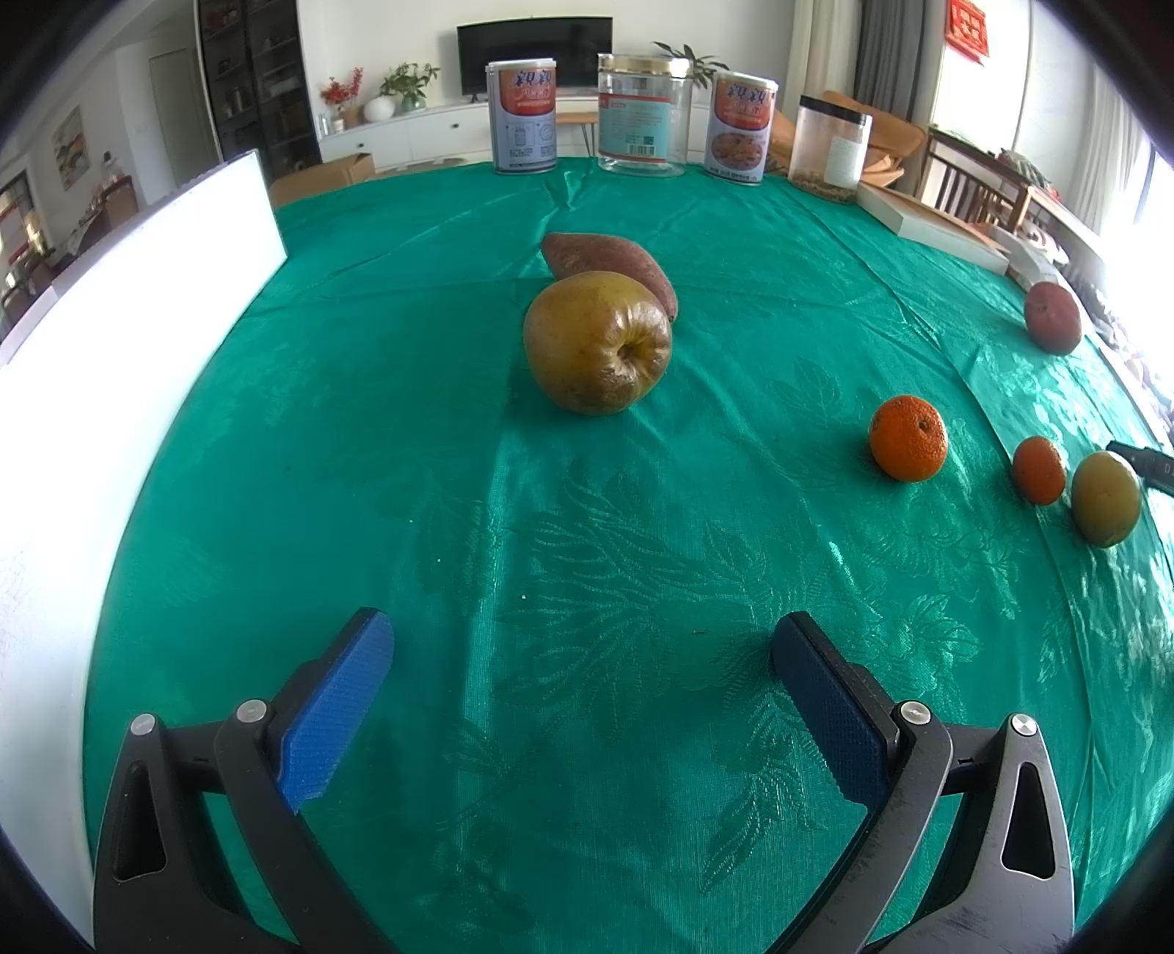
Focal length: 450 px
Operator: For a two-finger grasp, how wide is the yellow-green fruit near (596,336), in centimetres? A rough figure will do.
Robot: About 5 centimetres.
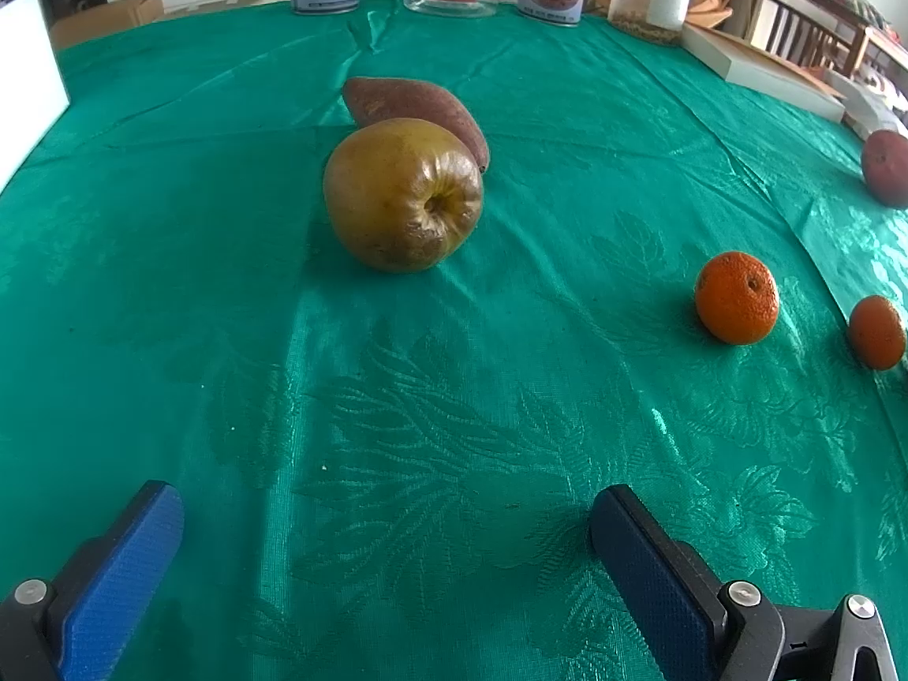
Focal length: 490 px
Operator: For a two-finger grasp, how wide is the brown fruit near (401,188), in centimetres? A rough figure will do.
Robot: About 4 centimetres.
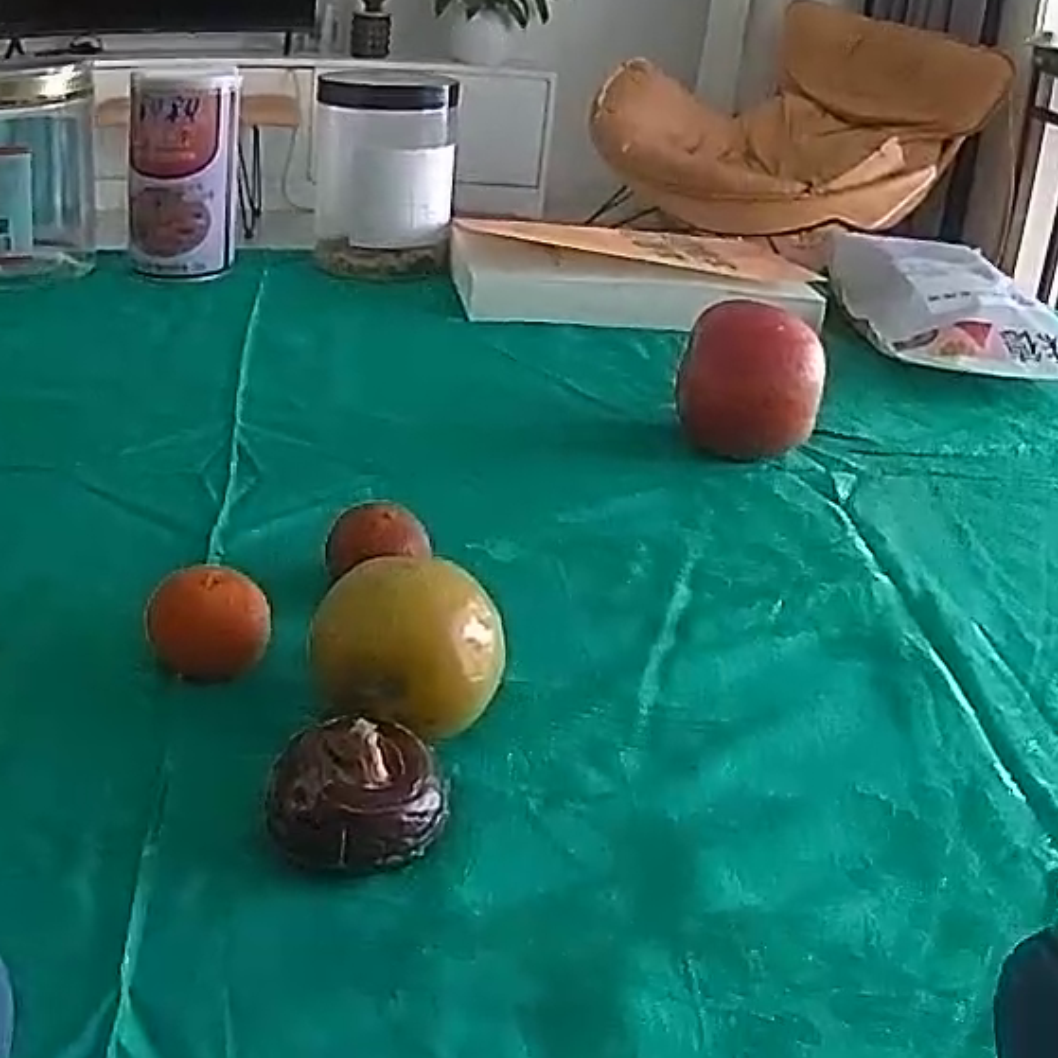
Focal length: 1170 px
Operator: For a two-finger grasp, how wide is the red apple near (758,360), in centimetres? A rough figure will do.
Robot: About 6 centimetres.
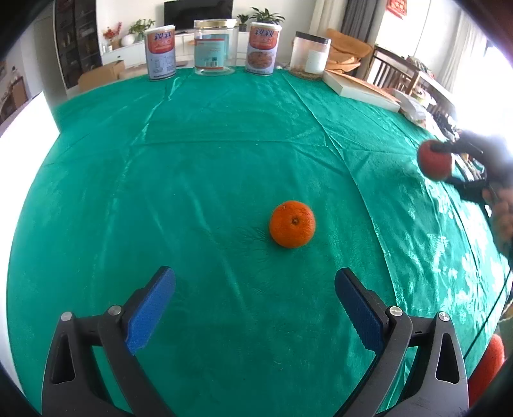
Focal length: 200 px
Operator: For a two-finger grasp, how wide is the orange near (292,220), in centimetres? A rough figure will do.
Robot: About 3 centimetres.
